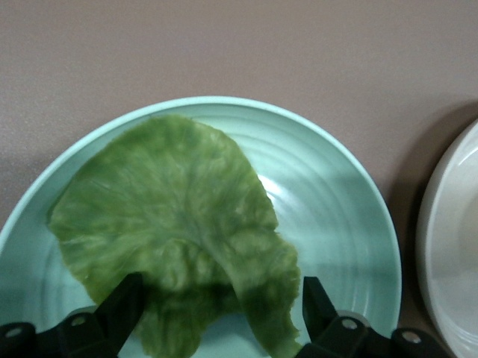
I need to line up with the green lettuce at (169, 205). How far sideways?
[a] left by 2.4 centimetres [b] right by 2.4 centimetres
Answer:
a
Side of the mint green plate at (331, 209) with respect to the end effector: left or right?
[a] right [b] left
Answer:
a
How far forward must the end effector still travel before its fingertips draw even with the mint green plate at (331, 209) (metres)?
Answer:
0.006 metres
